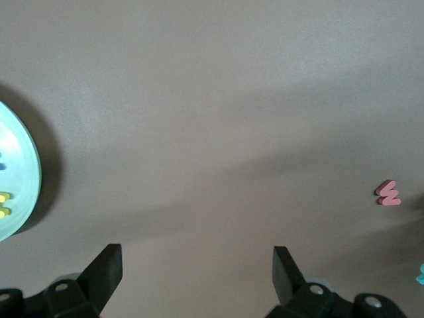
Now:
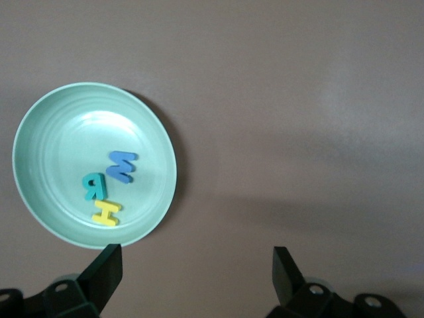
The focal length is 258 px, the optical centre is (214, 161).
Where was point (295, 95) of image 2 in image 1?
[114, 11]
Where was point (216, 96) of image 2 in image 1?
[39, 44]
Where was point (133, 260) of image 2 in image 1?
[47, 243]
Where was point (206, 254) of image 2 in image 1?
[111, 206]
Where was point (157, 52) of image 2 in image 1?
out of view
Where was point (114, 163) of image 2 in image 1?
out of view
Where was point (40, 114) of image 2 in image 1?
out of view
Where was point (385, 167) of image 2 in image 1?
[236, 48]
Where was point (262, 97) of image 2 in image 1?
[84, 26]
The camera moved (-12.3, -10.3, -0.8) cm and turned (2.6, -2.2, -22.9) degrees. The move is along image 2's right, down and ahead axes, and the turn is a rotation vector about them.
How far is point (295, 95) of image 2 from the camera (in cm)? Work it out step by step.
Same point in image 1: (114, 11)
Lens distortion: small
Corrected for the turn = (114, 11) rotated by (-2.6, 2.2, 22.9) degrees = (189, 3)
Parallax in x = 189 - 295 = -106 px
Pixels from centre = 189 - 214 = -25 px
Depth = (focal length × move right - pixels from centre × move ahead) / parallax = (258 × (-12.3) - (-25) × (-0.8)) / (-106) = (-3173.4 - 20) / (-106) = -3193.4 / (-106) = 30.1 cm
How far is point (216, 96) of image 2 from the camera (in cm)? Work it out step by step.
Same point in image 1: (39, 44)
Lens distortion: small
Corrected for the turn = (39, 44) rotated by (-2.6, 2.2, 22.9) degrees = (111, 6)
Parallax in x = 111 - 216 = -105 px
Pixels from centre = 111 - 214 = -103 px
Depth = (focal length × move right - pixels from centre × move ahead) / parallax = (258 × (-12.3) - (-103) × (-0.8)) / (-105) = (-3173.4 - 82.4) / (-105) = -3255.8 / (-105) = 31.0 cm
